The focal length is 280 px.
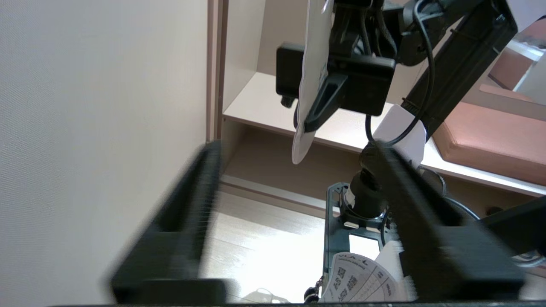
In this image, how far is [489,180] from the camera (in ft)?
3.476

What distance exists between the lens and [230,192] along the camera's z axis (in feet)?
4.132

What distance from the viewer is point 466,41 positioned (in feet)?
1.367

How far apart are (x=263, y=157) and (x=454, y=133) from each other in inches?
32.92

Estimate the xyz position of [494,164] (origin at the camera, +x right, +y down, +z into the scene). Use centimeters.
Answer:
(88.3, 3.7, 109.1)

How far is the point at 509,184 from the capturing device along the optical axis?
106.7cm

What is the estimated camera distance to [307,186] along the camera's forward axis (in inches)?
52.91

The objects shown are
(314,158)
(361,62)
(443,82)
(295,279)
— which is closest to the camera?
(361,62)

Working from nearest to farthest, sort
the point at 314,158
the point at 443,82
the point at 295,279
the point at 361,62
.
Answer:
the point at 361,62 → the point at 443,82 → the point at 295,279 → the point at 314,158

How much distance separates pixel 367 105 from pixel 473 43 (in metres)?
0.277

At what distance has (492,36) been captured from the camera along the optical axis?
401mm

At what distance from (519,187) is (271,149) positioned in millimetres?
1058

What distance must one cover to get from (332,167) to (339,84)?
1.308m

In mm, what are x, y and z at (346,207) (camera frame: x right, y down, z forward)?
(156, 106, 577)

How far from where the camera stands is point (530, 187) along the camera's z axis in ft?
3.552

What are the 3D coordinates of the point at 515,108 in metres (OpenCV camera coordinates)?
(1.239, -0.239, 1.398)

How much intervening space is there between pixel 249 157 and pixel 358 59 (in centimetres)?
117.2

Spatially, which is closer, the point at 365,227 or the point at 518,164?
the point at 365,227

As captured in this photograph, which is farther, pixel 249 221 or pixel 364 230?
pixel 249 221

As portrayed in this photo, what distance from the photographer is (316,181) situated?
1.395m

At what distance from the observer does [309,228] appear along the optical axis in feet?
3.977

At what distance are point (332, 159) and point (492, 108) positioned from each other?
0.848 metres

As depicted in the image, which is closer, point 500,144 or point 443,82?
point 443,82
